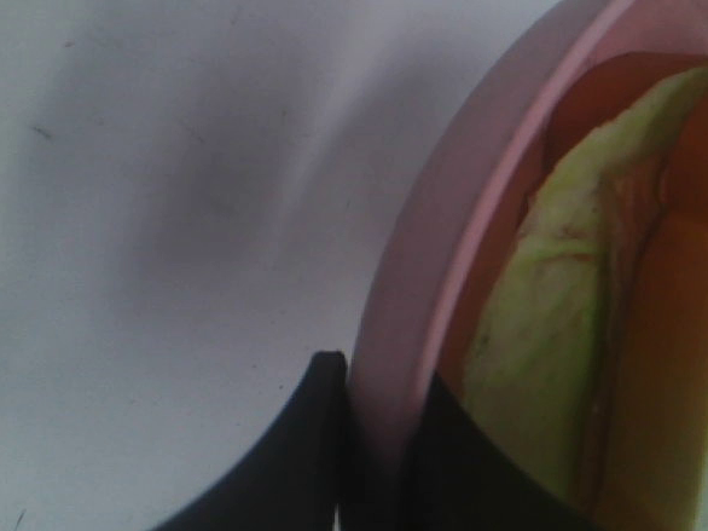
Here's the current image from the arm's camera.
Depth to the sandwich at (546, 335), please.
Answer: The distance from the camera to the sandwich at (546, 335) is 120 millimetres.
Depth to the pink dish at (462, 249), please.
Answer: The distance from the camera to the pink dish at (462, 249) is 81 millimetres.
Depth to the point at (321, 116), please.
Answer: The distance from the camera to the point at (321, 116) is 221 millimetres.
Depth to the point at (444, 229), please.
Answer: The distance from the camera to the point at (444, 229) is 84 millimetres.
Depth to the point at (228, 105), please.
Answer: The distance from the camera to the point at (228, 105) is 202 millimetres.
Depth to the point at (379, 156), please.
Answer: The distance from the camera to the point at (379, 156) is 238 millimetres.
